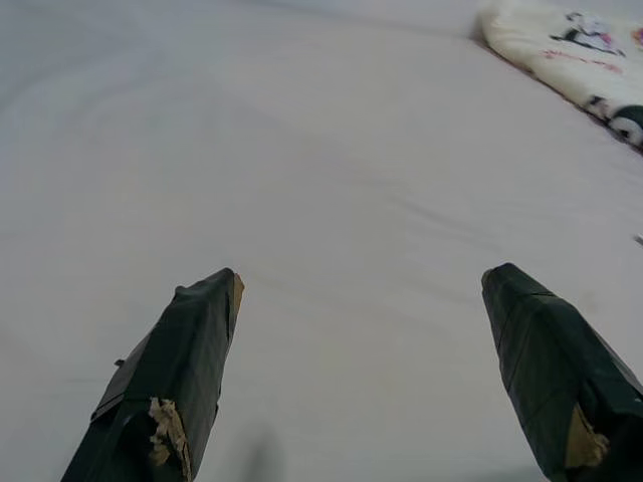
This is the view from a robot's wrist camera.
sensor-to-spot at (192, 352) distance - 7 cm
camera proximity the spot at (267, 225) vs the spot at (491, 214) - The spot at (267, 225)
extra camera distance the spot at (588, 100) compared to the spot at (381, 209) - 37 cm
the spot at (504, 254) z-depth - 36 cm
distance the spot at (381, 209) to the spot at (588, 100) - 61 cm
